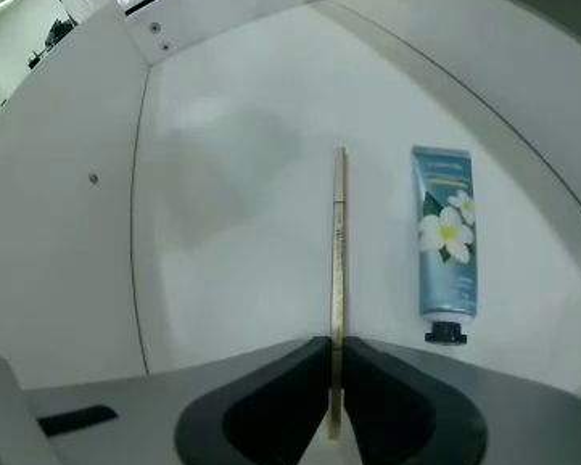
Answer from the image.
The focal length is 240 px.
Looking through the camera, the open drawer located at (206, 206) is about 160mm away.
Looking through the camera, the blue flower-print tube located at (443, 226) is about 99mm away.
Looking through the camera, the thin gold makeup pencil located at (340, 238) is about 125mm away.
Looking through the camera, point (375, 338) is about 103mm away.
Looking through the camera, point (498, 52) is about 101mm away.
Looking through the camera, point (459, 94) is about 145mm away.
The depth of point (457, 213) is 100mm.
